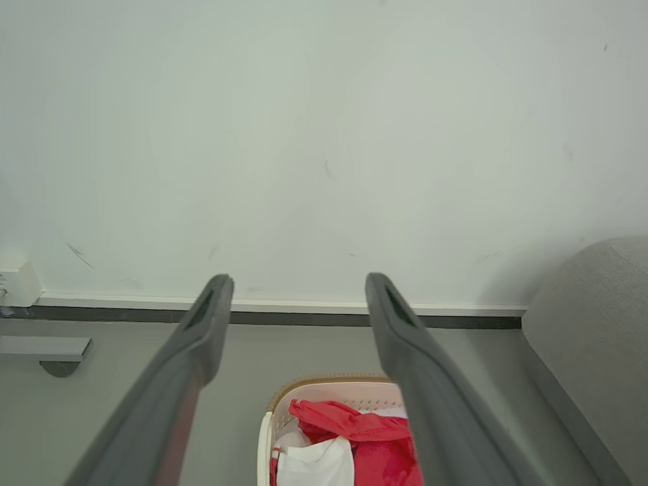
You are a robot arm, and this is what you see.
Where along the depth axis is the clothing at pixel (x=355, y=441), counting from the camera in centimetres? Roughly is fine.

41 cm.

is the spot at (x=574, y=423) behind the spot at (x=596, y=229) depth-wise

No.

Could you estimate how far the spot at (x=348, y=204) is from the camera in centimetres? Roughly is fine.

62 cm.

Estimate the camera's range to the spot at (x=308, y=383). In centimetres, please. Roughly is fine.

47 cm.

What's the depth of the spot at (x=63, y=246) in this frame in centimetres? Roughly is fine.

59 cm.

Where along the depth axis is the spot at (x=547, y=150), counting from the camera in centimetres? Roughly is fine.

62 cm.

